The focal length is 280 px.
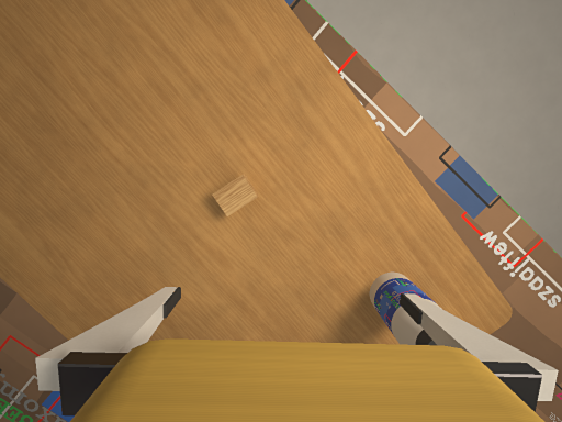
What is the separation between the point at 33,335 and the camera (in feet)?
0.989

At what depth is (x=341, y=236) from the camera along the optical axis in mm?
287

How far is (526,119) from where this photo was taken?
88.9 centimetres

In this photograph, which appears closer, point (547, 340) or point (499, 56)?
point (547, 340)

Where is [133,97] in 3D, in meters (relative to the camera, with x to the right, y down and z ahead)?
(-0.138, -0.106, 0.261)

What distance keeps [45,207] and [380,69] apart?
2.951ft

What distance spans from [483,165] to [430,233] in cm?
82.2

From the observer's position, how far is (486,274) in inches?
11.69

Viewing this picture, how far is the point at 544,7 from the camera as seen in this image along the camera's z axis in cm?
83.4

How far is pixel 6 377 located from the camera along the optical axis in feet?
1.016

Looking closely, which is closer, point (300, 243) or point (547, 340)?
point (300, 243)

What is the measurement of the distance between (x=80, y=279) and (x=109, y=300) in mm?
36

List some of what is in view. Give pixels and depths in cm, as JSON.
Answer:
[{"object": "bottle", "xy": [393, 313], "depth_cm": 24.1}, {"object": "block", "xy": [235, 195], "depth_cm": 26.2}]

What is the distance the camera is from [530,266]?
297 mm

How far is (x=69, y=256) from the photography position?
0.940 feet

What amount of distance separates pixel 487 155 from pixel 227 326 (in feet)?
3.264

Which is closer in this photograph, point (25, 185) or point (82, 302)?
point (25, 185)

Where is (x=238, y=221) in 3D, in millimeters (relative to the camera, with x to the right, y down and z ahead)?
(-43, 11, 283)
